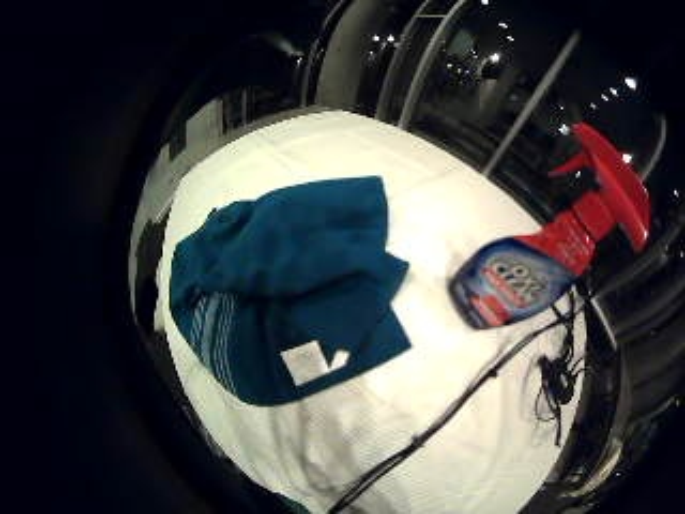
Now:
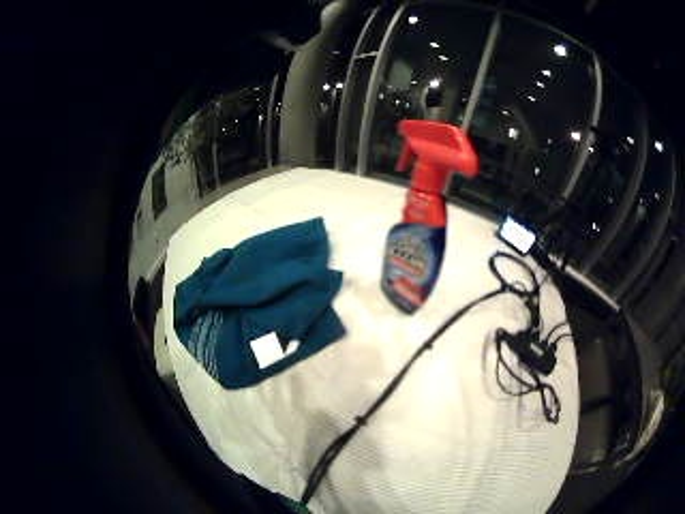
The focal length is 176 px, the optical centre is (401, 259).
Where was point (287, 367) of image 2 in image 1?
[334, 384]
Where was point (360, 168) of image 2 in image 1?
[403, 122]
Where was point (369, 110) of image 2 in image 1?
[423, 69]
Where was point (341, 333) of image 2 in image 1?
[403, 347]
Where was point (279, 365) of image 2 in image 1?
[322, 381]
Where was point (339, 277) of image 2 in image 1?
[404, 269]
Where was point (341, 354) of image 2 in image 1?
[401, 371]
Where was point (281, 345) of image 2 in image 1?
[325, 357]
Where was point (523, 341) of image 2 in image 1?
[557, 370]
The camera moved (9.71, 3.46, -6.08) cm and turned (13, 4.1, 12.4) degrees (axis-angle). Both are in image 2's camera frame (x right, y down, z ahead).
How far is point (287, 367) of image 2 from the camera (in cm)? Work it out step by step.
Same point in image 1: (334, 384)
Lens distortion: too large to triangulate
Depth by eye ~ 15.9 cm
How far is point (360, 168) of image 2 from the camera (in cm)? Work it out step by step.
Same point in image 1: (403, 122)
Lens distortion: too large to triangulate
Depth by eye ~ 167.2 cm
